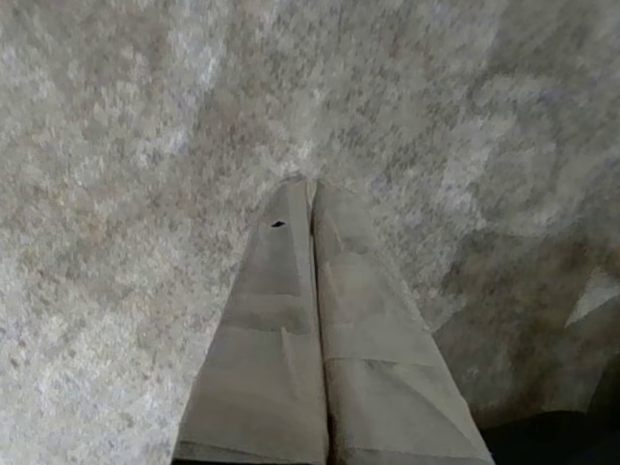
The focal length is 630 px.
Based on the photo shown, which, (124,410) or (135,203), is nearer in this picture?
(135,203)

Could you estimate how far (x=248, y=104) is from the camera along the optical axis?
1.519 ft

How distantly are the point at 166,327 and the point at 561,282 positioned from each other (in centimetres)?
32.1

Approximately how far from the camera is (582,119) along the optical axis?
18.97 inches

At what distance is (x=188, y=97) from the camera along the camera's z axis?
45.9 centimetres

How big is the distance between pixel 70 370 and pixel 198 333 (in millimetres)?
116

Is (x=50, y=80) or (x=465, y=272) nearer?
(x=50, y=80)

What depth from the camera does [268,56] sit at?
1.491ft

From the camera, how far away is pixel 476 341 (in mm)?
528

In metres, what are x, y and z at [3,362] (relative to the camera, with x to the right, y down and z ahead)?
(-0.263, 0.111, 0.509)

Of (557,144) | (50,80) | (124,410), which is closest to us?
(50,80)

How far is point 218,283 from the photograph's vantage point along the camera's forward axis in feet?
1.64

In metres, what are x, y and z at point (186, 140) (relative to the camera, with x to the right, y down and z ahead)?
(-0.095, -0.070, 0.467)

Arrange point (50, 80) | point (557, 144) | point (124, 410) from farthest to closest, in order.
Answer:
point (124, 410), point (557, 144), point (50, 80)

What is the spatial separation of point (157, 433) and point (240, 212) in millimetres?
213

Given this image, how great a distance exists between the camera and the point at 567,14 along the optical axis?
1.509 feet

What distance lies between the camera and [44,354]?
0.51 meters

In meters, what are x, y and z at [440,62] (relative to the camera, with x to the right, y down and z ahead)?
(0.093, -0.124, 0.464)

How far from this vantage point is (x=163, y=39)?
0.45 meters

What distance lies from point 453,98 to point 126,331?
31.7cm

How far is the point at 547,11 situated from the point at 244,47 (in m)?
0.22

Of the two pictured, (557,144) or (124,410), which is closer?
(557,144)

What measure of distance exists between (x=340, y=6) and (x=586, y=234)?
0.850ft
